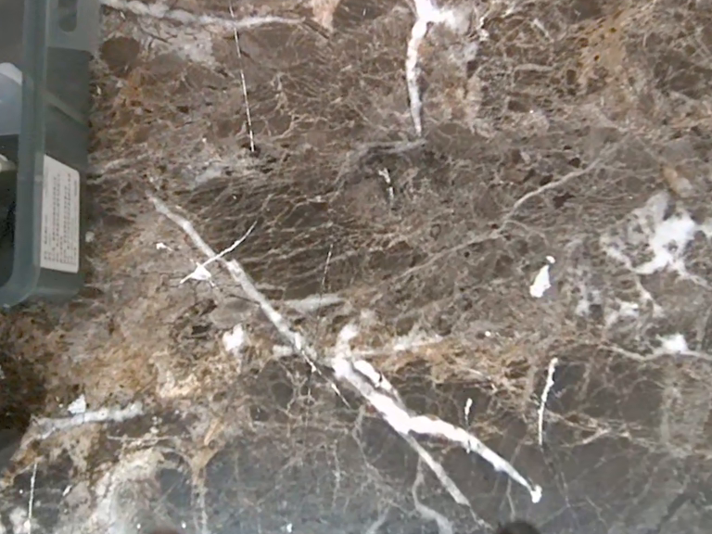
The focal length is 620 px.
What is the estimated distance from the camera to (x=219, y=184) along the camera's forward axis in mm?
238

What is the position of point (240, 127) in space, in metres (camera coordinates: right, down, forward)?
(-0.045, -0.051, 0.239)

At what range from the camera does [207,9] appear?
9.63 inches

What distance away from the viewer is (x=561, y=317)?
22.6 cm

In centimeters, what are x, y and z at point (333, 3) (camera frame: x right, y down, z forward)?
(-0.9, -9.9, 24.2)

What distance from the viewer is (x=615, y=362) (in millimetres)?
224

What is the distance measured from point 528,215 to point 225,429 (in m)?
0.131

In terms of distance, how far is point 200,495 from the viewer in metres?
0.228

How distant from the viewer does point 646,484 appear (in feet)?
0.721

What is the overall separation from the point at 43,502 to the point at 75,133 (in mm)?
125

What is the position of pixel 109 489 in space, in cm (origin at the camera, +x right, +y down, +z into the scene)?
(-8.8, 7.3, 23.0)

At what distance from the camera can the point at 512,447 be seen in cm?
22.3

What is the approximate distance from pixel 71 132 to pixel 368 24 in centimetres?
11.8

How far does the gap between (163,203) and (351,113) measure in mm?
79

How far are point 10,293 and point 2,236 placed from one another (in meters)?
0.059

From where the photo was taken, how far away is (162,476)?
22.9 centimetres

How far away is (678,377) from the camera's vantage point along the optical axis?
0.728ft

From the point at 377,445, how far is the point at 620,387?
0.086m
